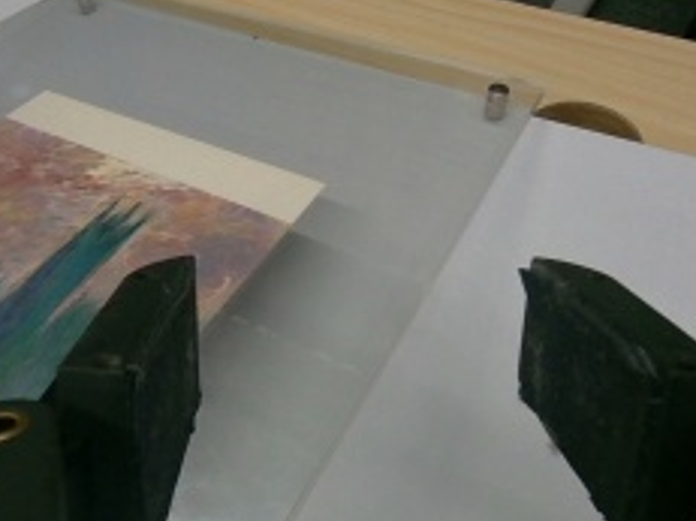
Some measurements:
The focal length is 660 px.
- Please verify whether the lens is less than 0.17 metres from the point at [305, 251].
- no
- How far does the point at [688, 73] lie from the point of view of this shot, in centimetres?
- approx. 30.5 centimetres
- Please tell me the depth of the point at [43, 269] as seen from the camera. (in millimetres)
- approx. 186 millimetres
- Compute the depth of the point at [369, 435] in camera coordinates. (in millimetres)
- approx. 191 millimetres
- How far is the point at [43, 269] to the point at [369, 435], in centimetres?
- approx. 10.7 centimetres
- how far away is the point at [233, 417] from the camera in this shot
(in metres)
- approx. 0.197 metres
